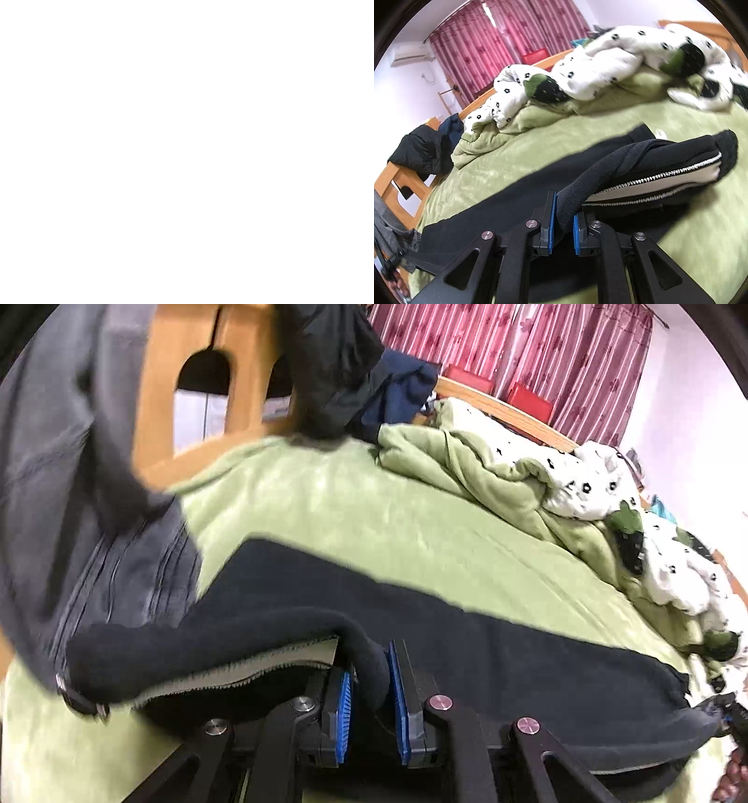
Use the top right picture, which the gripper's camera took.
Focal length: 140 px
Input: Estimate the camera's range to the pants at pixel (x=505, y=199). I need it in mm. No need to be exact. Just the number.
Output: 330
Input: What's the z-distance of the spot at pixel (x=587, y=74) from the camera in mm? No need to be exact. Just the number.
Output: 360
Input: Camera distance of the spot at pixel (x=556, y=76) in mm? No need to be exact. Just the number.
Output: 485
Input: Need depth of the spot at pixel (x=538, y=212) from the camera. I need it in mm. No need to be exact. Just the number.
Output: 89
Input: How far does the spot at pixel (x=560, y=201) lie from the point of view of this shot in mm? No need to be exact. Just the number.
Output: 98
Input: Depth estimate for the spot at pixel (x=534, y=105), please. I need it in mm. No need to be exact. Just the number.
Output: 550
